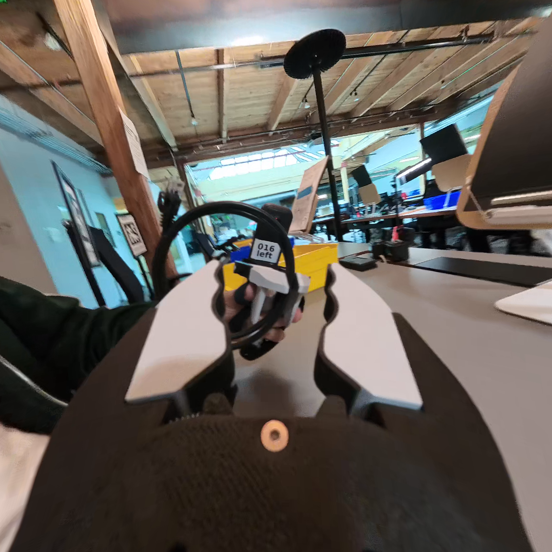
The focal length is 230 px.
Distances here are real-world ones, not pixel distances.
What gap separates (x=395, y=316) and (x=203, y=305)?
0.248 ft

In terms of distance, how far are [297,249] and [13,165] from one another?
4.527 metres

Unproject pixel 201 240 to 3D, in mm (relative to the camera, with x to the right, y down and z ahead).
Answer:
(-811, -385, 2508)

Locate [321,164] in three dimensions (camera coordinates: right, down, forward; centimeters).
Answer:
(26.4, -65.2, 134.8)

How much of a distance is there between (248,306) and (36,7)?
4007 mm

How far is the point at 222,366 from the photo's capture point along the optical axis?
0.233 ft

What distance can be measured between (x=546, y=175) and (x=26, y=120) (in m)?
5.217

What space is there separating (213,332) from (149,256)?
1.976 m

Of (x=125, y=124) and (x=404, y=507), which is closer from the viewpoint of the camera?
(x=404, y=507)

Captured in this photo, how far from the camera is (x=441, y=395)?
63 millimetres

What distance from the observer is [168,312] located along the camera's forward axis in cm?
8.9

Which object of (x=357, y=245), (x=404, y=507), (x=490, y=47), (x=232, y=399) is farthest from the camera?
(x=490, y=47)

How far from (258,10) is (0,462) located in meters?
2.999

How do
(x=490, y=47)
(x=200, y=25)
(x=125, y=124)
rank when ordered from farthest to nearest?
(x=490, y=47)
(x=200, y=25)
(x=125, y=124)

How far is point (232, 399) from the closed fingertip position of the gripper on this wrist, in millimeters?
213

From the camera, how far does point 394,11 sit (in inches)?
83.49

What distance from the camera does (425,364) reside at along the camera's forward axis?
71 mm

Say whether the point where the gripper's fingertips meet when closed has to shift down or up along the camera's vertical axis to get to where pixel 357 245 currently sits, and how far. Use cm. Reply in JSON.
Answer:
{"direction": "up", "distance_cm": 14.1}

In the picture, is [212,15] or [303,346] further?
[212,15]

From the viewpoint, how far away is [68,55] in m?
2.806

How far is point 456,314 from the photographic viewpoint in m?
0.352

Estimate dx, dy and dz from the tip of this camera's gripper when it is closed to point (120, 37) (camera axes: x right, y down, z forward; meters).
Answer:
(-1.173, -1.788, 1.600)

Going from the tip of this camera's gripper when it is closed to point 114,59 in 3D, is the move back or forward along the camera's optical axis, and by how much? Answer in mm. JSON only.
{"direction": "forward", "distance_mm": 2765}

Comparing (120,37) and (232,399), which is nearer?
(232,399)

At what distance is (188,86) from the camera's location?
12.756 feet

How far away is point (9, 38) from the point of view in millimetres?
2486

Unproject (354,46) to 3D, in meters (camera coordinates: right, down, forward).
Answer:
(1.252, -3.678, 3.715)
